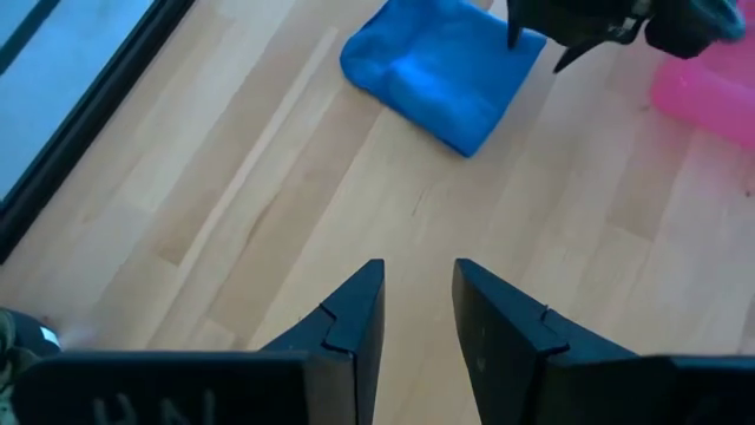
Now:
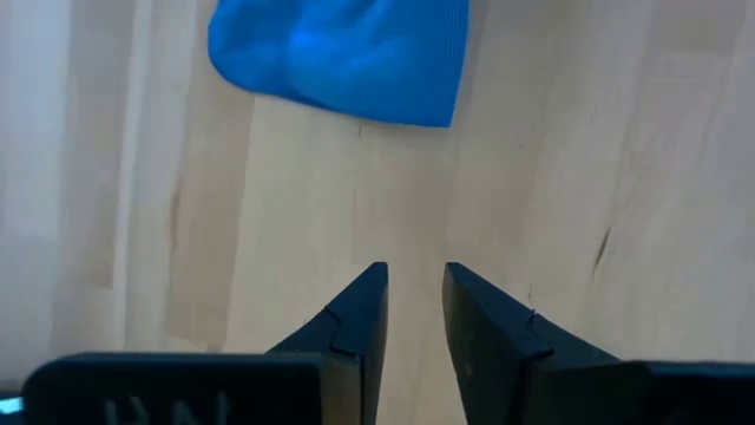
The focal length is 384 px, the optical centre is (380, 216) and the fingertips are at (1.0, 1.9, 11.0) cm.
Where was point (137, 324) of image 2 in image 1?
[183, 304]
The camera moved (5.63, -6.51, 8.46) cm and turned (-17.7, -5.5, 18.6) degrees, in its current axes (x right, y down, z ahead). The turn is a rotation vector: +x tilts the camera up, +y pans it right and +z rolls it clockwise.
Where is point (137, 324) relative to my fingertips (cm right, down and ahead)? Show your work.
In image 1: (183, 304)
Lens distortion: small
With the camera's turn undone = (183, 304) rotated by (17.7, 5.5, -18.6) degrees = (251, 232)
Disparity in x = 251 - 137 = 114 px
Pixels from centre = 251 - 380 = -129 px
Depth = (focal length * move right - pixels from centre * move ahead) / disparity = (384 * 5.63 - (-129) * 8.46) / 114 = (2161.92 - (-1091.34)) / 114 = 3253.26 / 114 = 28.5 cm
Right of the camera ≈ -18.3 cm
Down from the camera ≈ 8.1 cm
Offset = (right, down, depth) - fingertips = (-18.3, 8.1, 28.5) - (1.0, 1.9, 11.0) = (-19.3, 6.2, 17.5) cm
Between the fingers? no
